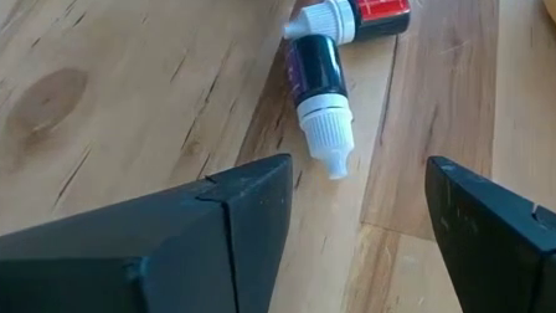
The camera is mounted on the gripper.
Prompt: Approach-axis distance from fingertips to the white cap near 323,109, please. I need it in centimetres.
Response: It's 2.4 cm.

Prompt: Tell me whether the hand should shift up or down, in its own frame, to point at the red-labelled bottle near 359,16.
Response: The gripper should go up.

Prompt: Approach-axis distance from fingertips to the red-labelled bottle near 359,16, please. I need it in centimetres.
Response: It's 5.5 cm.

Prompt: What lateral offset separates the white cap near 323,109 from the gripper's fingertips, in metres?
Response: Roughly 0.012 m to the left.

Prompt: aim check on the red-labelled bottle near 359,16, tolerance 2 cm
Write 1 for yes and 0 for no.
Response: 0

